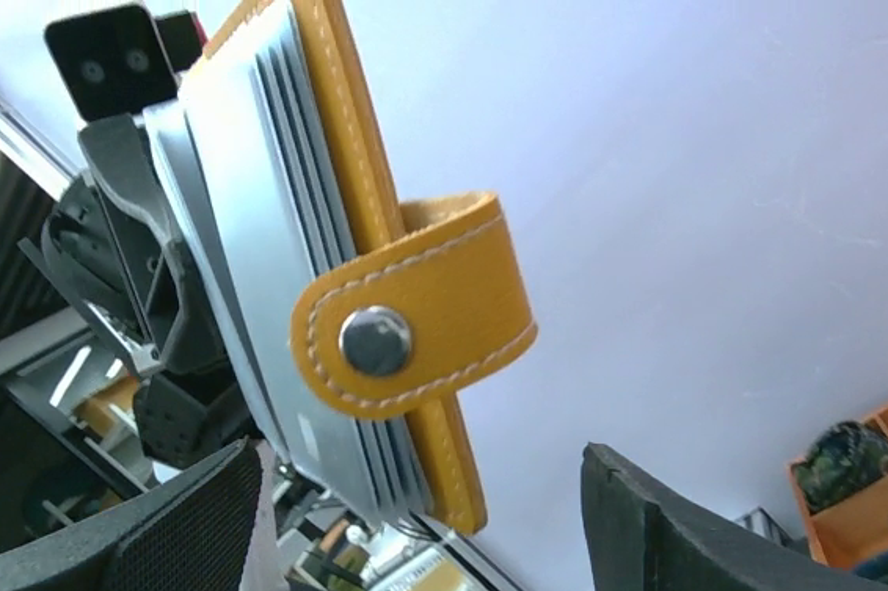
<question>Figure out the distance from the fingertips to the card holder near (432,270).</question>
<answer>5.5 centimetres</answer>
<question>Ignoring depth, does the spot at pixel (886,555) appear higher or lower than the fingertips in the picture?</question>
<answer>lower</answer>
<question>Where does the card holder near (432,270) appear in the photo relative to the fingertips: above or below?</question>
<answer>above</answer>
